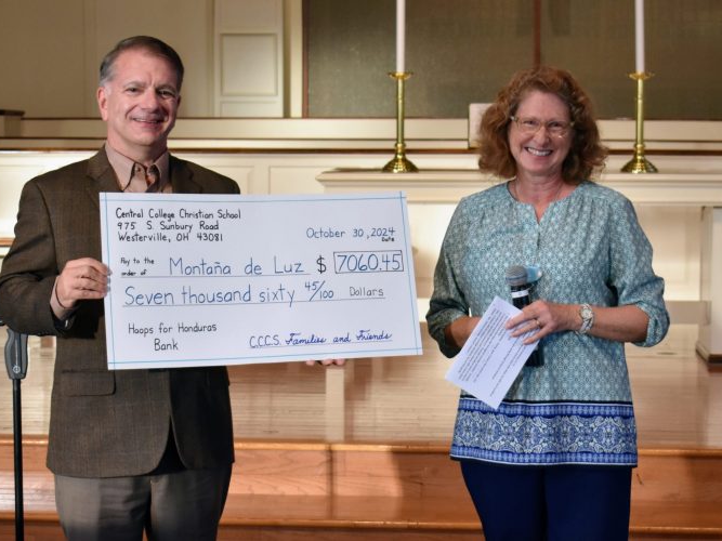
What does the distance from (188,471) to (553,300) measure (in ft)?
2.38

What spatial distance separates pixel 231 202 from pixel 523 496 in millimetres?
755

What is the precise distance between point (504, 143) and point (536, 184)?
104mm

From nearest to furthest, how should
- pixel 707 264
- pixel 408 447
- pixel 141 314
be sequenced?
pixel 141 314
pixel 408 447
pixel 707 264

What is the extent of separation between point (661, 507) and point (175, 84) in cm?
218

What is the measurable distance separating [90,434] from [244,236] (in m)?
0.44

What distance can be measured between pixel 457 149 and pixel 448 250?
437 centimetres

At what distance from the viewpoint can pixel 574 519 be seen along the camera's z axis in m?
2.12

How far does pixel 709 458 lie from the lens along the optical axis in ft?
11.7

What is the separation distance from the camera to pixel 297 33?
9960 mm

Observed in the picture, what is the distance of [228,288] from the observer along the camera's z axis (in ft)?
6.84

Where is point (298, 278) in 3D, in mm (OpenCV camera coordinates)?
(-115, 15, 2143)

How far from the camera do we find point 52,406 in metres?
2.08

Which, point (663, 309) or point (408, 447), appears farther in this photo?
point (408, 447)

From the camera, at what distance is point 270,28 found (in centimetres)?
982

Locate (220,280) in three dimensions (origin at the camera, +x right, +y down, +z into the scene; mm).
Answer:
(-250, 18, 2079)

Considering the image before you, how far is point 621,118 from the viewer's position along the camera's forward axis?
30.8 ft

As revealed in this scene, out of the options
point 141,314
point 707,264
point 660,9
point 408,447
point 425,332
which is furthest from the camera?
point 660,9

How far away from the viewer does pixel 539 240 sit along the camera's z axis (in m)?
2.17

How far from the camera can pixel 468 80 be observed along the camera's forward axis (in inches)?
392

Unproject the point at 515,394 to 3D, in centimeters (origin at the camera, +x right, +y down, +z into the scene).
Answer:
(28, 23, 216)

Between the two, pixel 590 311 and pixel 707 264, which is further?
pixel 707 264

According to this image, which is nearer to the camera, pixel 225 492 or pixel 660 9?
pixel 225 492
